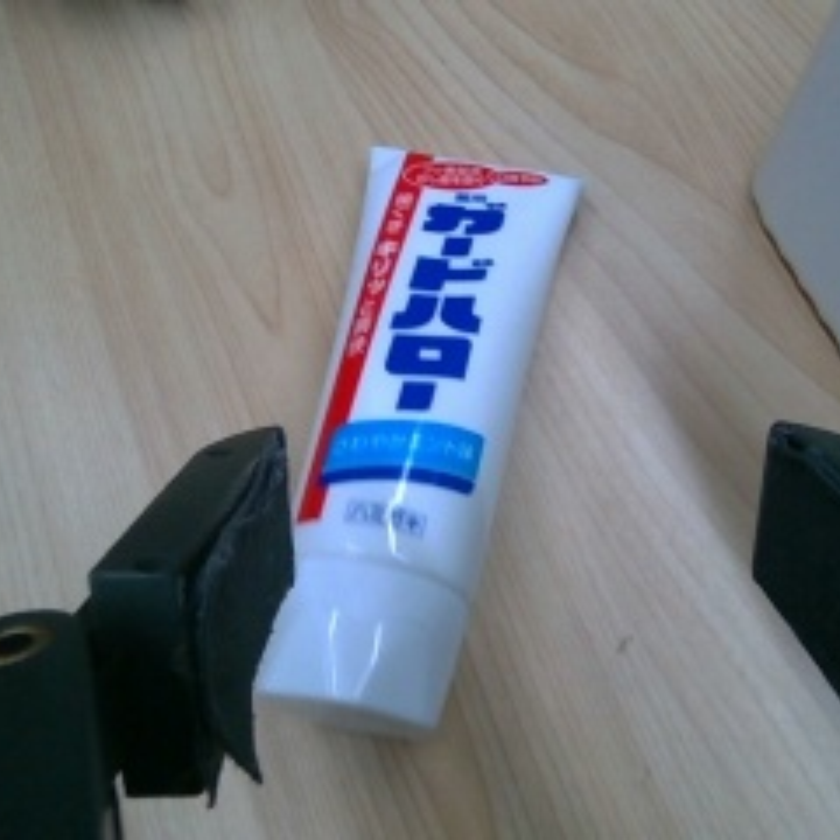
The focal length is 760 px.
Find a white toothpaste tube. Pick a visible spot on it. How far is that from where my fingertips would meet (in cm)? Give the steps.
Where the fingertips would meet: pixel (520, 464), depth: about 11.2 cm
White toothpaste tube: pixel (463, 225), depth: about 19.1 cm
Forward = object depth - fingertip depth = 19.1 - 11.2 = 7.9 cm
Right of the fingertips: about -0.8 cm
Down from the fingertips: about -5.5 cm
Straight-line distance = sqrt(forward^2 + right^2 + down^2) = sqrt(7.9^2 + (-0.8)^2 + (-5.5)^2) = 9.7 cm
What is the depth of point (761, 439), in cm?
19.4
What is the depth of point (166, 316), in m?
0.203
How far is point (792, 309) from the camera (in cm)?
21.1
